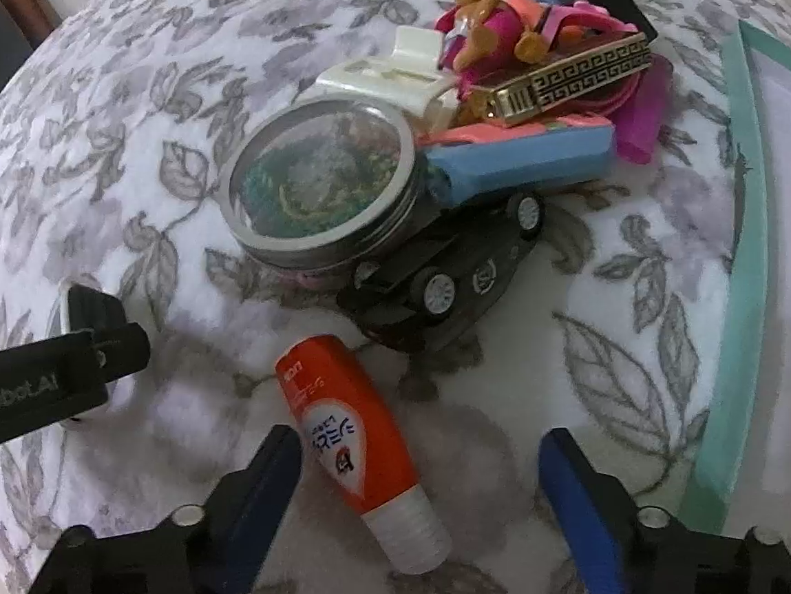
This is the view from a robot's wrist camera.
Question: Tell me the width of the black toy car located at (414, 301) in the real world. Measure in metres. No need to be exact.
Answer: ~0.03 m

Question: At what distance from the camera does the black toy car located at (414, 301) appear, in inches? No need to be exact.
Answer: ~4 in

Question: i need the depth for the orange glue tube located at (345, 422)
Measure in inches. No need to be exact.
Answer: ~4 in

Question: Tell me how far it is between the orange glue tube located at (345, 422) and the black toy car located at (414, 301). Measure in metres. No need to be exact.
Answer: ~0.04 m

